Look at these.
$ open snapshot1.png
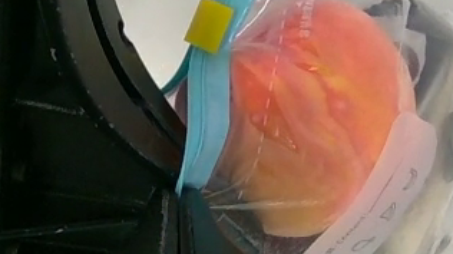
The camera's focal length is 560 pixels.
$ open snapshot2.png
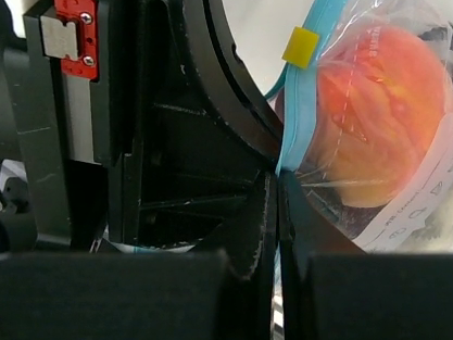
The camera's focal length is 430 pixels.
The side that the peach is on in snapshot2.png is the right.
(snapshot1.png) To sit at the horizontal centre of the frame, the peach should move left.
